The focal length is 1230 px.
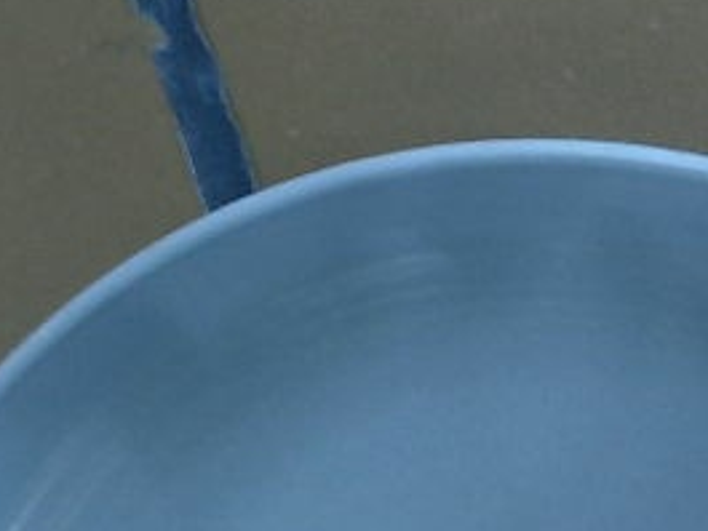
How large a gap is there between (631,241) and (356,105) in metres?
0.051

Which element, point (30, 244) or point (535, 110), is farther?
point (30, 244)

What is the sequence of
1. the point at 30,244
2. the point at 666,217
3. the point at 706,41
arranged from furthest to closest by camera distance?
1. the point at 30,244
2. the point at 706,41
3. the point at 666,217

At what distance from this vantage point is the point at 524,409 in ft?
0.565

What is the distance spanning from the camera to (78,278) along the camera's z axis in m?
0.198

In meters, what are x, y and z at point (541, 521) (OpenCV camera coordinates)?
(0.026, 0.035, 0.171)

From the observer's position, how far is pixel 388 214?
0.528 ft

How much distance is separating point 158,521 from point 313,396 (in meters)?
0.029

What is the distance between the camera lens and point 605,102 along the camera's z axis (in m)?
0.177

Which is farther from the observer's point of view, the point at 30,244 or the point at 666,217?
the point at 30,244

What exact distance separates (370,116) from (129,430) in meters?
0.058

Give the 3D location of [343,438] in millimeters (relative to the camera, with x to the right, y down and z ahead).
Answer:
(-1, 25, 179)

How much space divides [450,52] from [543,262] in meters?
0.039

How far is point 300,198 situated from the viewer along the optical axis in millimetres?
159

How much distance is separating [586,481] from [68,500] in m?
0.073

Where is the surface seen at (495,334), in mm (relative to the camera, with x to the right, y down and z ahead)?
(20, 10, 172)

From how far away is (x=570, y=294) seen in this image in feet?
0.549

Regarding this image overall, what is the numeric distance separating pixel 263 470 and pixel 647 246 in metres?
0.064

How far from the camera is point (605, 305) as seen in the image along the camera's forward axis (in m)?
0.167

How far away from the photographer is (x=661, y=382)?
167 millimetres

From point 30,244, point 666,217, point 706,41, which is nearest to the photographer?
point 666,217

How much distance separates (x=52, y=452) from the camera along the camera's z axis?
17.7 centimetres

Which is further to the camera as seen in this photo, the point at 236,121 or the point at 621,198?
the point at 236,121
